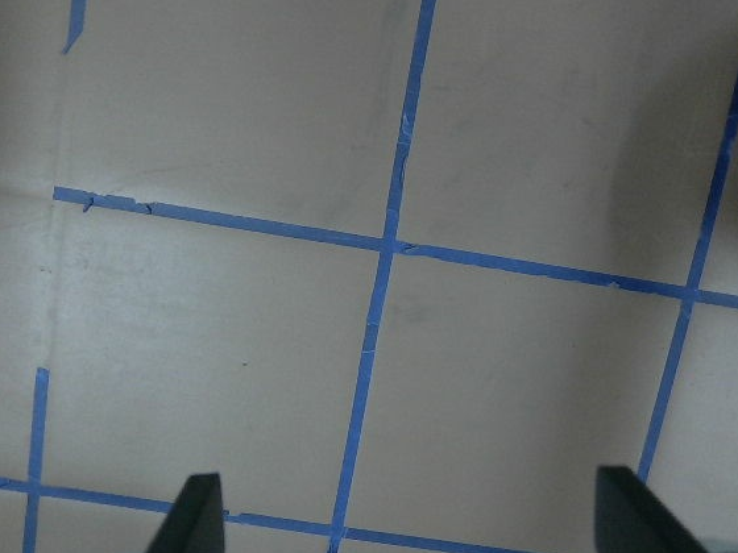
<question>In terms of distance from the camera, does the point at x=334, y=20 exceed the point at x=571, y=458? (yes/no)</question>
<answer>no</answer>
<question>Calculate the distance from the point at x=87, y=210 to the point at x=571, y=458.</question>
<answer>approximately 42.1 centimeters</answer>
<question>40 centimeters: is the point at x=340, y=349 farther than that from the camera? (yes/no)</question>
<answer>yes</answer>
